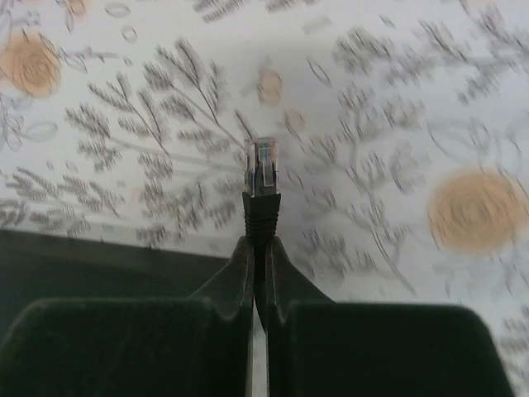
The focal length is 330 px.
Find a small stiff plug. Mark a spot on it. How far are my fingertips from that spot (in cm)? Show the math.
Where the fingertips would meet: at (261, 244), depth: about 14.9 cm
Small stiff plug: at (261, 198), depth: about 12.4 cm
Ahead = object depth - fingertip depth = 12.4 - 14.9 = -2.5 cm
Right of the fingertips: about 0.0 cm
Down from the fingertips: about -2.1 cm
Total distance = sqrt(ahead^2 + right^2 + down^2) = sqrt((-2.5)^2 + 0.0^2 + (-2.1)^2) = 3.3 cm
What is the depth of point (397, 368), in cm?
3.0
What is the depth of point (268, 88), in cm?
14.4
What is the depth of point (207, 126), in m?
0.153
